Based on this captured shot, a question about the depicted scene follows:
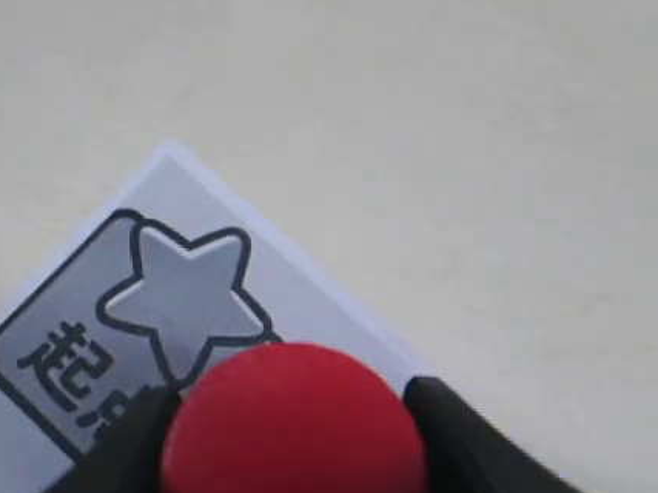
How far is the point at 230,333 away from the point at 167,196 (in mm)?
36

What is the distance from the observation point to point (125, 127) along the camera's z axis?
180mm

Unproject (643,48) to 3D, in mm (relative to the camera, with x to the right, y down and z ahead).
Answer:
(77, -49, 197)

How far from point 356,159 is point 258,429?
0.328 feet

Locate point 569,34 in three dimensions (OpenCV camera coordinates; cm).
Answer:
(5.9, -5.2, 19.6)

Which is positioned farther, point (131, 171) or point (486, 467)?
point (131, 171)

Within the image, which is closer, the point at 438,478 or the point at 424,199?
the point at 438,478

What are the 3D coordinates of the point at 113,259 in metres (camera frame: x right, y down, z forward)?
(-0.050, 0.003, 0.172)

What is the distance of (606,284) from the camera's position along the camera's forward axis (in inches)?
7.12

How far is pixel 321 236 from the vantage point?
0.178m

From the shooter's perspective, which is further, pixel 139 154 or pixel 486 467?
pixel 139 154

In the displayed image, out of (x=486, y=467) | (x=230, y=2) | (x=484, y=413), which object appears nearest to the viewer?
(x=486, y=467)

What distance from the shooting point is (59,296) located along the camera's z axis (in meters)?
0.169

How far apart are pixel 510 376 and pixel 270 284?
0.188ft

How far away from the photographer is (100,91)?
18.2 cm

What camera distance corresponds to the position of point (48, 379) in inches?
6.47

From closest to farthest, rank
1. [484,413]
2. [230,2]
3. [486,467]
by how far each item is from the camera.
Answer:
1. [486,467]
2. [484,413]
3. [230,2]

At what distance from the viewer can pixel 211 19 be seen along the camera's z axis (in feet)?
0.622

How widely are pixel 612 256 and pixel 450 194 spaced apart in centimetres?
3.9

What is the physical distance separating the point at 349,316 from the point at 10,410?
0.257 feet

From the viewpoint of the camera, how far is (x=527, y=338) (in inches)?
6.93

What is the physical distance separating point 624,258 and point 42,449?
0.453ft

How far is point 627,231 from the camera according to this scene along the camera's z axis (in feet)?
0.605
